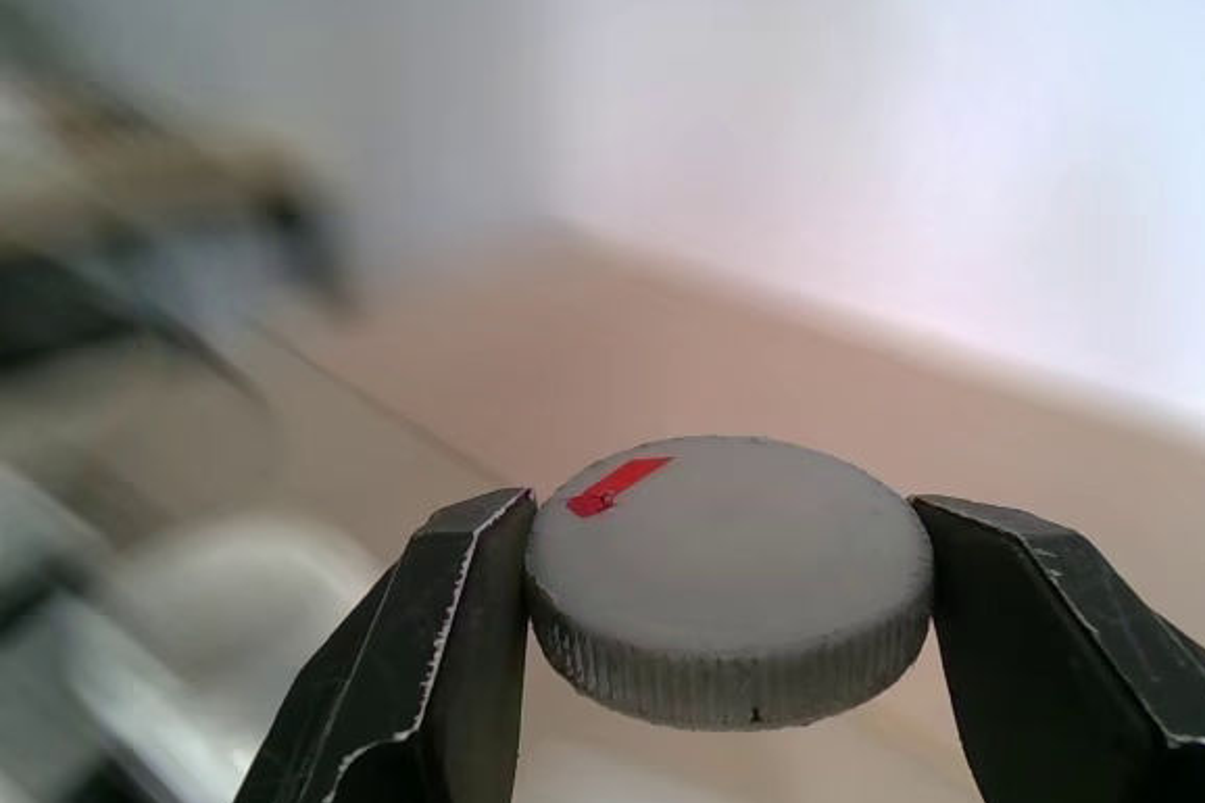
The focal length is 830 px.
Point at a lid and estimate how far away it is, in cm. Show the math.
Location: (726, 576)
Endpoints: (530, 584), (930, 584)
Span in pixels = 930 - 530 = 400 px
True span: about 4.3 cm
Distance from the camera = focal length * true span / span in pixels = 830 * 4.3 / 400 = 8.9 cm
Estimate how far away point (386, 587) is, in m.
0.076
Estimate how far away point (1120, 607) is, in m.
0.068
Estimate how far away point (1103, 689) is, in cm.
6.3
